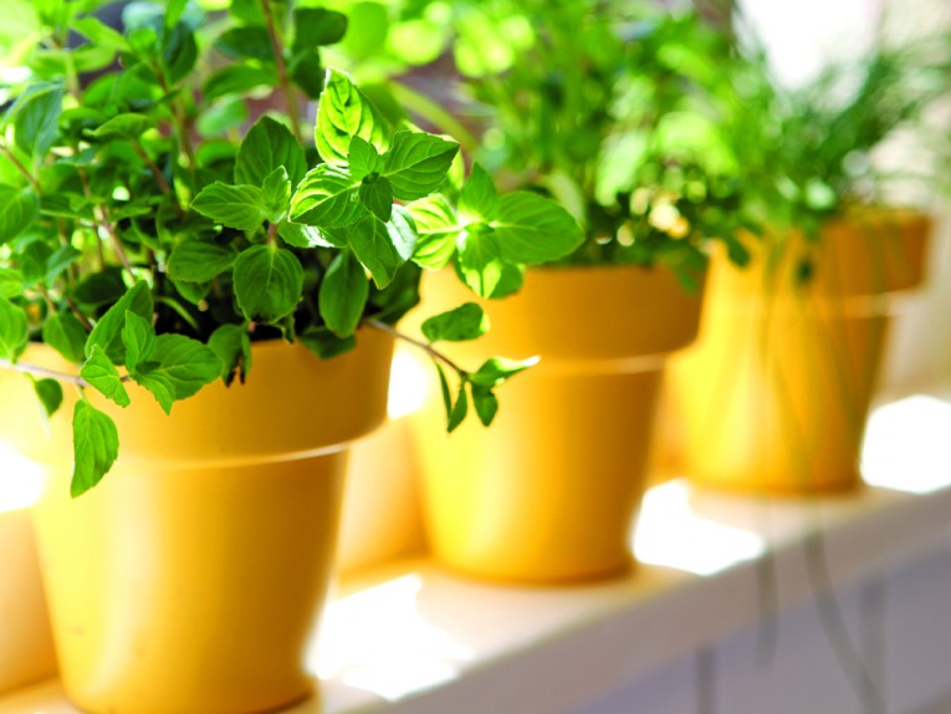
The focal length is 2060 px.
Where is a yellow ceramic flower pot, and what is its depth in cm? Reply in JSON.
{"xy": [553, 426], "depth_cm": 74.1}
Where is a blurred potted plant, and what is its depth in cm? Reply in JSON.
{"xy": [822, 241], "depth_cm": 85.1}
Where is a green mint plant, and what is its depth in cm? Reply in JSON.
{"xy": [197, 190], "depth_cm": 61.0}
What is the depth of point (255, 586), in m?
0.629
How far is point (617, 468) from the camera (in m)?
0.752
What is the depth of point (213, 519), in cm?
61.9
